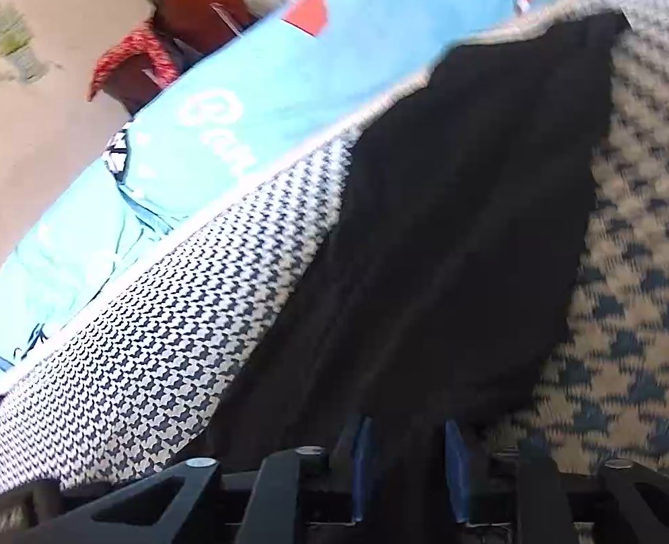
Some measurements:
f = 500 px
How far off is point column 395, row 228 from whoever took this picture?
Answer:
It's roughly 298 millimetres from the lens.
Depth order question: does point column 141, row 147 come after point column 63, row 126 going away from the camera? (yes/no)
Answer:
No.
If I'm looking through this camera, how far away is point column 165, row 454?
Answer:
335 millimetres, roughly.
